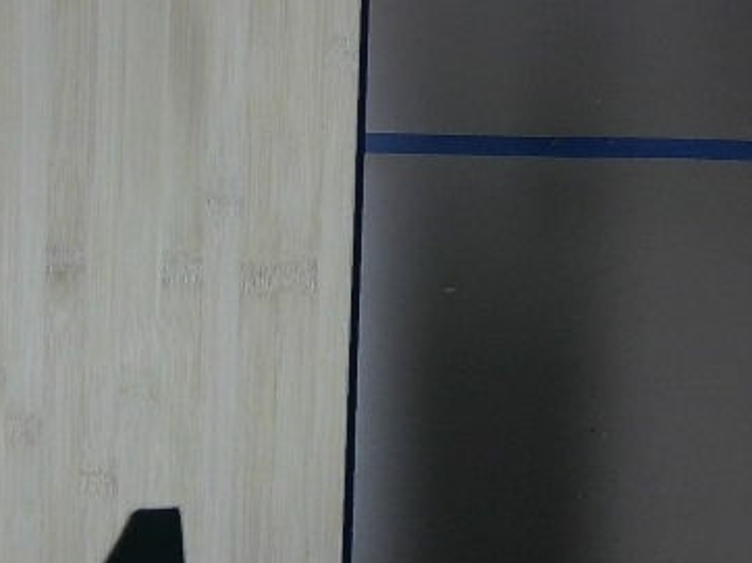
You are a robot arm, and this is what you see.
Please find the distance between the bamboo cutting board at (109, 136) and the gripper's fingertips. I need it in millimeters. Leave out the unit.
349
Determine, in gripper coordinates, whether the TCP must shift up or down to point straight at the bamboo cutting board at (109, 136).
up
